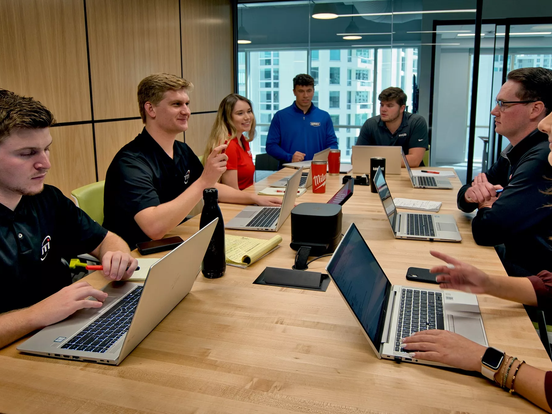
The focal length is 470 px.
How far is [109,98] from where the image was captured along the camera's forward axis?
3561 mm

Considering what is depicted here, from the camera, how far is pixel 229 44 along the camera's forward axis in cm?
578

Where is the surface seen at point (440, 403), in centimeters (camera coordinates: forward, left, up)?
(89, -32, -38)

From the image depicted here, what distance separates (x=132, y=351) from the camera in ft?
3.68

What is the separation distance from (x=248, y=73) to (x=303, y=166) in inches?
106

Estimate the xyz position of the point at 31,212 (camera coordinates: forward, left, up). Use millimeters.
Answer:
(1529, 758, -18)

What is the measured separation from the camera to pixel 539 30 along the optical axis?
5.06 meters

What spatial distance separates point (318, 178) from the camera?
2920 mm

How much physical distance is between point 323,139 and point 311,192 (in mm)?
1896

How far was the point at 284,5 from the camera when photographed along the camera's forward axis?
5.75 meters

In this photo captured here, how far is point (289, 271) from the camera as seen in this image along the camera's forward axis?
5.11 ft

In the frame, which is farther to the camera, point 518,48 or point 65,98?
point 518,48

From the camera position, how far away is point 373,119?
14.1 ft

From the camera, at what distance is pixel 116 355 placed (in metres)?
1.07

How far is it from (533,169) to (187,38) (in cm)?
385

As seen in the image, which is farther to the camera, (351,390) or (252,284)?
(252,284)

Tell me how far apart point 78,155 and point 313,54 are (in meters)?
3.46

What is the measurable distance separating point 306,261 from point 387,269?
0.91 ft

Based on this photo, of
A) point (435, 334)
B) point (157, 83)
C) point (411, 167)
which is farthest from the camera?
point (411, 167)

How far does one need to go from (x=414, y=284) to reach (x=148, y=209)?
114 cm

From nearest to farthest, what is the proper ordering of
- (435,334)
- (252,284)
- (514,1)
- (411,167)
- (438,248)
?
(435,334) < (252,284) < (438,248) < (411,167) < (514,1)

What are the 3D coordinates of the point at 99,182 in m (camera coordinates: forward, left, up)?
(2.50, 0.90, 0.13)

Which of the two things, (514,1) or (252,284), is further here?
(514,1)
